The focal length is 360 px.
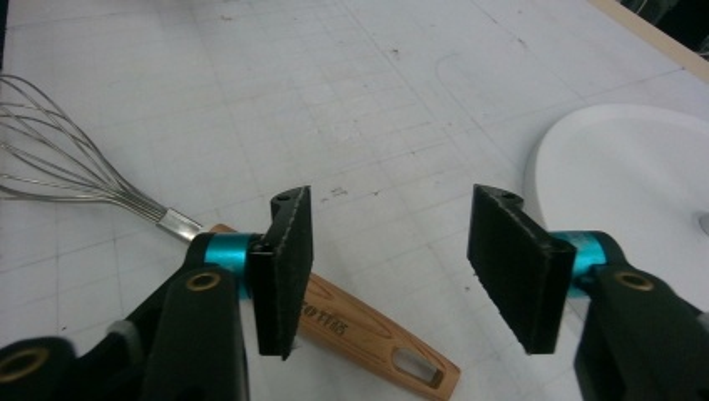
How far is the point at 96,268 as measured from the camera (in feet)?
0.539

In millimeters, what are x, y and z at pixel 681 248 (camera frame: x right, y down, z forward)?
(170, 24, 187)

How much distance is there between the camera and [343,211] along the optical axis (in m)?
0.194

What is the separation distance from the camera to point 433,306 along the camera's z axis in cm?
16.8

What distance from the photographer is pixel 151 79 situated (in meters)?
0.240

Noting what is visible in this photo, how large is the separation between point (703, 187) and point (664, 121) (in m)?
0.059

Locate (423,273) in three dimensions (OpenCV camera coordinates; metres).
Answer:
(0.035, 0.035, 0.177)

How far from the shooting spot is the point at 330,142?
222 millimetres

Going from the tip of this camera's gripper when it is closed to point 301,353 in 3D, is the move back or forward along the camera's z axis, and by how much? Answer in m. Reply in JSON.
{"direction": "forward", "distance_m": 0.039}

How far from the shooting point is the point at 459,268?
0.593 feet

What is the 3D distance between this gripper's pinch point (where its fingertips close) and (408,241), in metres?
0.078

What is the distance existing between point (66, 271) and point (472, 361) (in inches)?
7.26

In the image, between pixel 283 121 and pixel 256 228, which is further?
pixel 283 121

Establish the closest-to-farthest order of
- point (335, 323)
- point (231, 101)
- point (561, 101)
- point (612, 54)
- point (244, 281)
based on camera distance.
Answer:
point (244, 281) → point (335, 323) → point (231, 101) → point (561, 101) → point (612, 54)

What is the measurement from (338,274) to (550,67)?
254 mm

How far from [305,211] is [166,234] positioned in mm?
107

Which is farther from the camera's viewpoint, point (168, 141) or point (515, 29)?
point (515, 29)

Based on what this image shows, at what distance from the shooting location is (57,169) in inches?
7.58

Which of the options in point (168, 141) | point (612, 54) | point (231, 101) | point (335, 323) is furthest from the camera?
point (612, 54)

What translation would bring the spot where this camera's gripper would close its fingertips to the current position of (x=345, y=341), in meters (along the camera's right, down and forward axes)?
(-0.012, 0.047, 0.031)

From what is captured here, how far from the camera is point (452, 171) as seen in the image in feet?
0.716

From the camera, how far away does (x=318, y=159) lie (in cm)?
21.4

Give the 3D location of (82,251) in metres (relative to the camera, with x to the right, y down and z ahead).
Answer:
(-0.126, 0.023, 0.168)

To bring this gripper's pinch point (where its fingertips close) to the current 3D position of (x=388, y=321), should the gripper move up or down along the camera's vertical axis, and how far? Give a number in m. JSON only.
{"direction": "down", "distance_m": 0.042}

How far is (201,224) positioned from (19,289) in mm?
78

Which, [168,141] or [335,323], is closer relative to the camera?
[335,323]

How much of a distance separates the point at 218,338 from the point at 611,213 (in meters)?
0.214
